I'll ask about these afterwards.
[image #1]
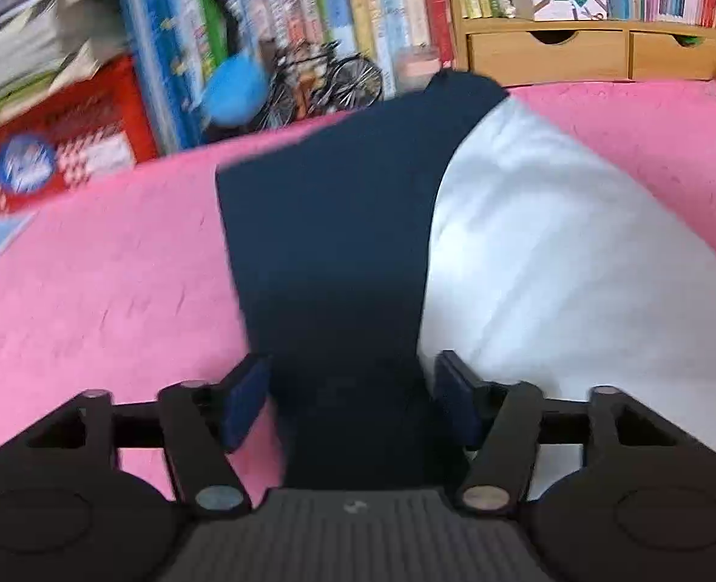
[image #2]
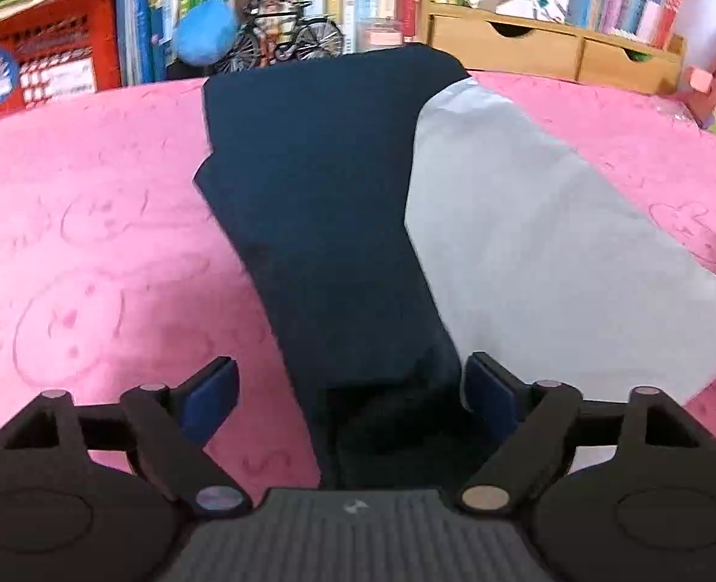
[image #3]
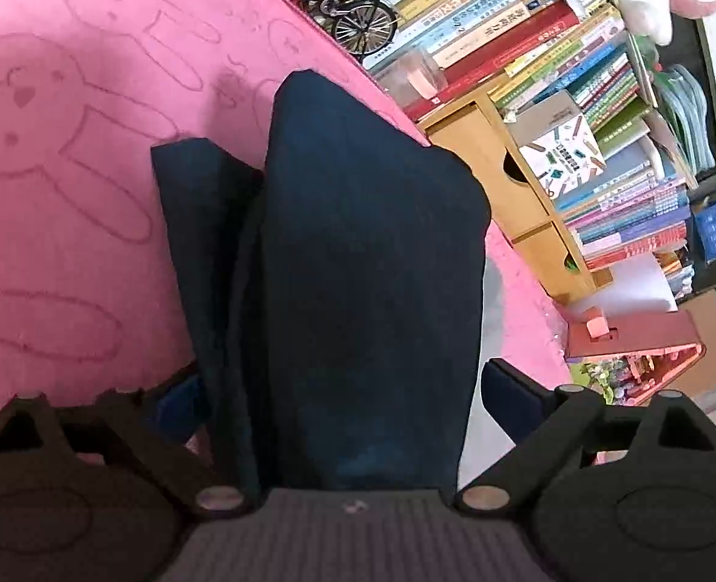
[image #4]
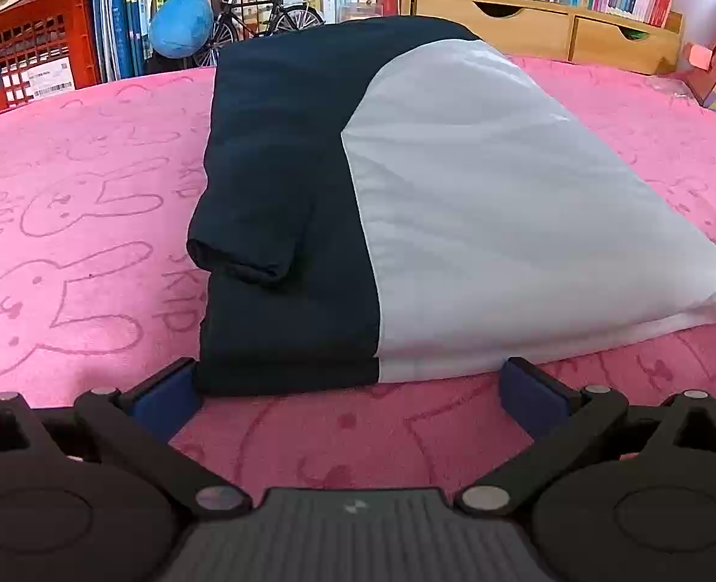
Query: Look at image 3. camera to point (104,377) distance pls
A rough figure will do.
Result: I'd say 0.12 m.
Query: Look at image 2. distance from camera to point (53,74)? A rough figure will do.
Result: 0.39 m from the camera.
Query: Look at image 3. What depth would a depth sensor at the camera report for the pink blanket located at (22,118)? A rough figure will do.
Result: The depth is 0.12 m.
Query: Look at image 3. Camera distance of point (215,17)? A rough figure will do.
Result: 0.24 m or so.
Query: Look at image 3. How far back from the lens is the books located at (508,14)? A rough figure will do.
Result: About 0.40 m from the camera.
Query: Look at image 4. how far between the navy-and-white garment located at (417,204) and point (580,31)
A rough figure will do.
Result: Looks like 0.55 m.
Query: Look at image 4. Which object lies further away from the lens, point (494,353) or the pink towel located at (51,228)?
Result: The pink towel located at (51,228) is farther.
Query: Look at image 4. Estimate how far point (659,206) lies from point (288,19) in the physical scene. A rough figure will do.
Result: My estimate is 0.46 m.
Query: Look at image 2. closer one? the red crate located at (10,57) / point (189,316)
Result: Point (189,316), I think.
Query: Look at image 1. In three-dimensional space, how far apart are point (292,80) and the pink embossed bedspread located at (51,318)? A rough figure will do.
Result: Around 0.36 m.
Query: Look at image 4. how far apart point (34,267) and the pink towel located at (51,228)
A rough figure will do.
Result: About 0.04 m, straight-line.
